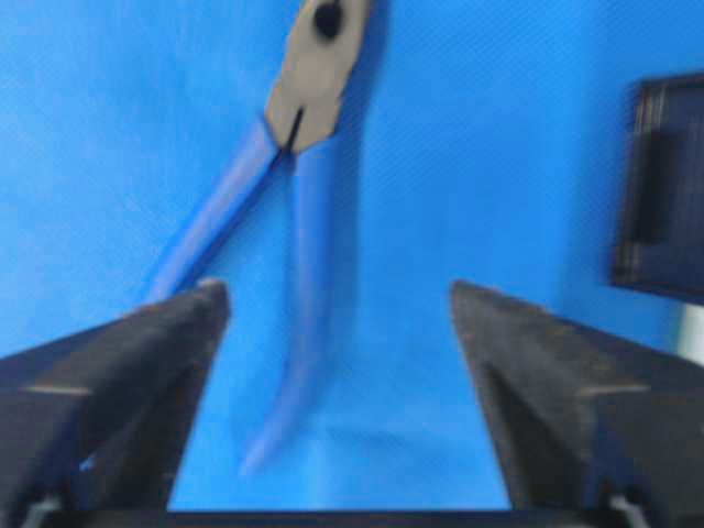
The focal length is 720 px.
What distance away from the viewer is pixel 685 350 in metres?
0.19

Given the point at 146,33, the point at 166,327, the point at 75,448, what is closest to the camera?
the point at 75,448

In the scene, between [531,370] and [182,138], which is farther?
[182,138]

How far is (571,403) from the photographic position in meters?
0.09

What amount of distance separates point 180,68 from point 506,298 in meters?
0.10

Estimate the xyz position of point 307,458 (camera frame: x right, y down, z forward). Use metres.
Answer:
(-0.011, 0.051, 0.198)

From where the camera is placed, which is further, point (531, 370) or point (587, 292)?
point (587, 292)

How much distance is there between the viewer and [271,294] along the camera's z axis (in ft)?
0.63

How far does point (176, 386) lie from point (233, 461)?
76mm

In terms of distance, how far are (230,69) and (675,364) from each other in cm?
13.0

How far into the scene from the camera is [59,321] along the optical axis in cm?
19.5

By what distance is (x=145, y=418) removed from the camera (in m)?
0.13

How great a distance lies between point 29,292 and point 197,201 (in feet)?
0.17

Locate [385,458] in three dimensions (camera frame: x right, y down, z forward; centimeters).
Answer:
(1.1, 5.1, 19.7)

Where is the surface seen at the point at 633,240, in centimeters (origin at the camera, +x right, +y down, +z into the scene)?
(7.3, -0.9, 18.2)

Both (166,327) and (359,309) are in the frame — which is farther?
(359,309)

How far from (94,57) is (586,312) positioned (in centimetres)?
14.5

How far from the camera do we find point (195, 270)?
7.39 inches

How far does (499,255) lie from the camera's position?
0.19 metres

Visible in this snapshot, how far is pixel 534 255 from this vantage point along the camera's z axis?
18.8cm

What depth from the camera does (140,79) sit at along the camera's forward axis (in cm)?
18.4

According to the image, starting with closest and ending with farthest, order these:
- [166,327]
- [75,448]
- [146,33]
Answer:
[75,448], [166,327], [146,33]
